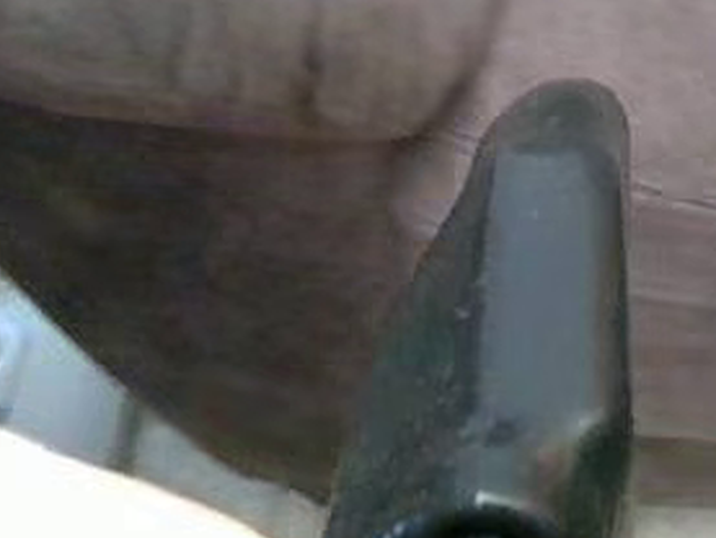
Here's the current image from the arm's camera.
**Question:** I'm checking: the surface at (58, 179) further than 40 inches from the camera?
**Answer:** No.

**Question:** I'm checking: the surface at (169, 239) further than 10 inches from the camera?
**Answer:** Yes.

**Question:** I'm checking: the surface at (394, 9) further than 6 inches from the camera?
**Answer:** Yes.

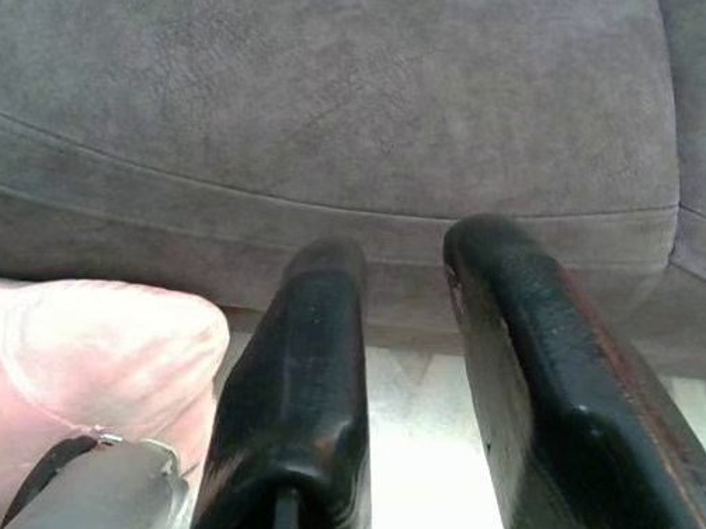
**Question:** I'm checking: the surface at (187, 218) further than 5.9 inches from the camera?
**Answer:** Yes.

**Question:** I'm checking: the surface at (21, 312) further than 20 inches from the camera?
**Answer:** No.

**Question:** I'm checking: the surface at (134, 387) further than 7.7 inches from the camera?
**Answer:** Yes.

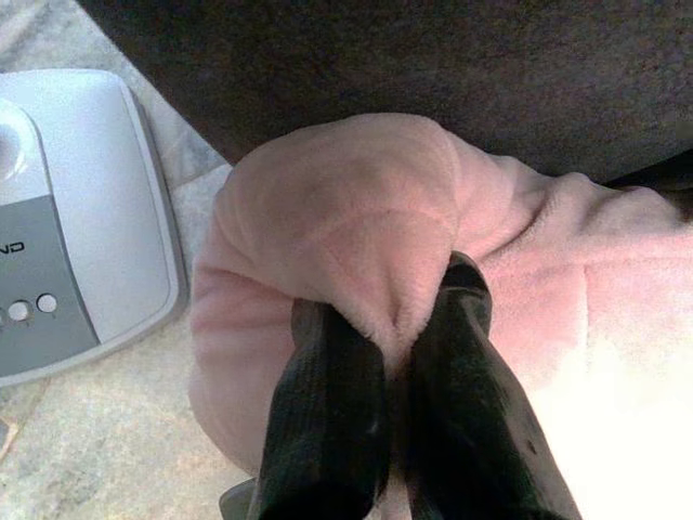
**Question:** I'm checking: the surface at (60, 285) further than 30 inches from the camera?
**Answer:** No.

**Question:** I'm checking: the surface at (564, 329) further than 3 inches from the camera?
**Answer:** Yes.

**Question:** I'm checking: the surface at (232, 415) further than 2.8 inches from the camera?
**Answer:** Yes.

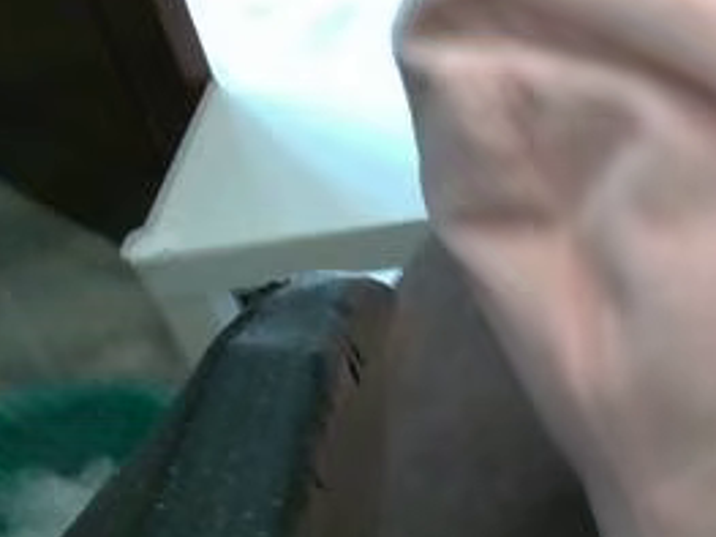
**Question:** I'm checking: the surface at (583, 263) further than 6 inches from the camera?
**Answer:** Yes.

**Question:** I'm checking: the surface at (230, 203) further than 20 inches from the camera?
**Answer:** Yes.

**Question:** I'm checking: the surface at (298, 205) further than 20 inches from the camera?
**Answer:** Yes.

